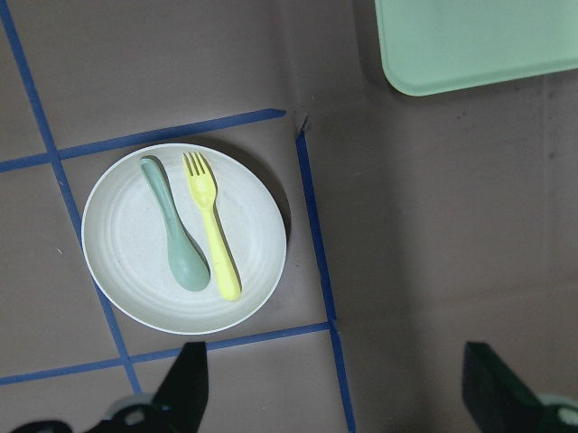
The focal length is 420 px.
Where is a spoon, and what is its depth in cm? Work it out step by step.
Location: (190, 268)
Endpoints: (140, 160), (199, 290)
Size in the image = √((199 - 140)² + (290 - 160)²) = 143 px
Real size ≈ 14.9 cm
Depth = focal length × real size / size in the image = 420 × 14.9 / 143 = 43.8 cm
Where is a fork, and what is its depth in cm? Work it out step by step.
Location: (197, 170)
Endpoints: (193, 153), (232, 299)
Size in the image = √((232 - 193)² + (299 - 153)²) = 151 px
Real size ≈ 15.7 cm
Depth = focal length × real size / size in the image = 420 × 15.7 / 151 = 43.7 cm
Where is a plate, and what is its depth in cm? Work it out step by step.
Location: (123, 225)
Endpoints: (91, 193), (276, 285)
Size in the image = √((276 - 91)² + (285 - 193)²) = 207 px
Real size ≈ 19.9 cm
Depth = focal length × real size / size in the image = 420 × 19.9 / 207 = 40.4 cm
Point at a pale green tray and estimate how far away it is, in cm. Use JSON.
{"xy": [442, 45], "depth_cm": 38.4}
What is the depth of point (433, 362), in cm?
48.8
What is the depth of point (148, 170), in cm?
40.1
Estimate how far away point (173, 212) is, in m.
0.421
